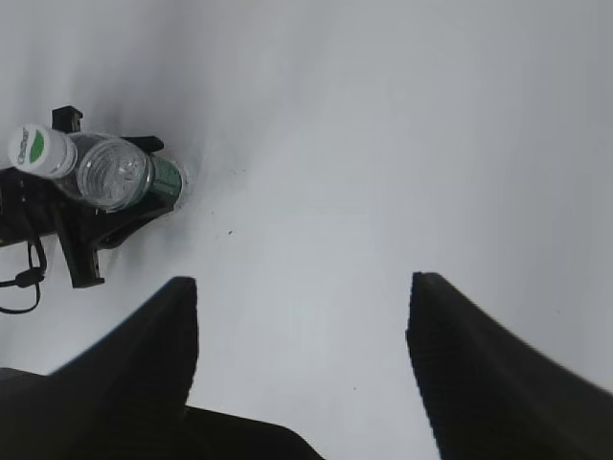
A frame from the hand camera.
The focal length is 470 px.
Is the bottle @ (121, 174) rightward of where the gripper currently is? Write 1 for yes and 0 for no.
0
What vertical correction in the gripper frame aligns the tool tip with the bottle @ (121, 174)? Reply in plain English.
For the arm to point straight at the bottle @ (121, 174), its up/down shift in the gripper's own frame is 50 millimetres down.
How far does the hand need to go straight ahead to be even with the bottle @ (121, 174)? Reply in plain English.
In the gripper's forward direction, the gap from the tips to the bottle @ (121, 174) measures 245 millimetres.
